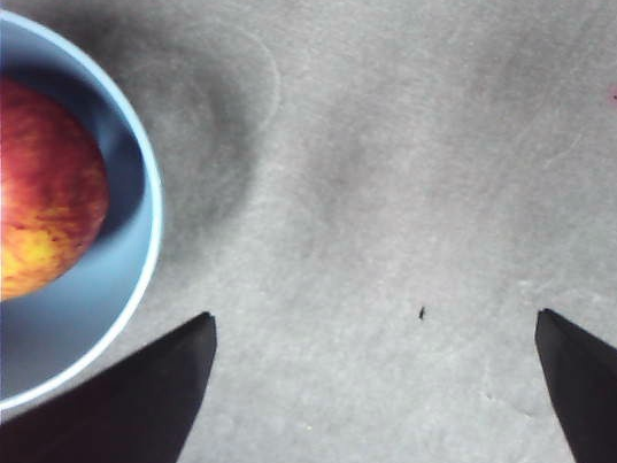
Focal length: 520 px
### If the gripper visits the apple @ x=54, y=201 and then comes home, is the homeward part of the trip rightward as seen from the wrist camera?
yes

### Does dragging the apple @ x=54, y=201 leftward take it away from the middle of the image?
yes

